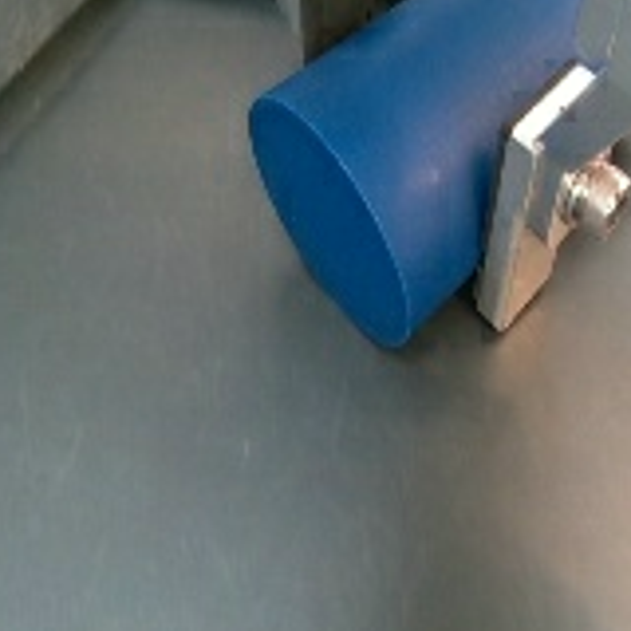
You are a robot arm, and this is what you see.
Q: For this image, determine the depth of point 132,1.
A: Around 22.4 cm.
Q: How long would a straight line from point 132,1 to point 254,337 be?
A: Around 13.1 cm.
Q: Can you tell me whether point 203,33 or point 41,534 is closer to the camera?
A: Point 41,534.
